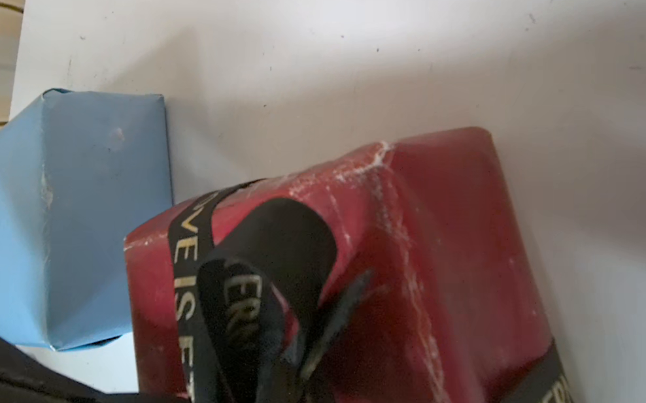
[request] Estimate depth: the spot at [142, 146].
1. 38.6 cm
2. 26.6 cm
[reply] 2
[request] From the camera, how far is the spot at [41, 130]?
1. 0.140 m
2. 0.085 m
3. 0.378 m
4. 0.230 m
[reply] 4
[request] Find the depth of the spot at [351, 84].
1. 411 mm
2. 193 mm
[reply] 2
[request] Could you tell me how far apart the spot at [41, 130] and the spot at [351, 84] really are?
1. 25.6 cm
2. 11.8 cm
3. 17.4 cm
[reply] 3
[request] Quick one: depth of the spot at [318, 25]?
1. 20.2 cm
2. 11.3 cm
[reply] 1
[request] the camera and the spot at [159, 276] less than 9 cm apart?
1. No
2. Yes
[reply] 1
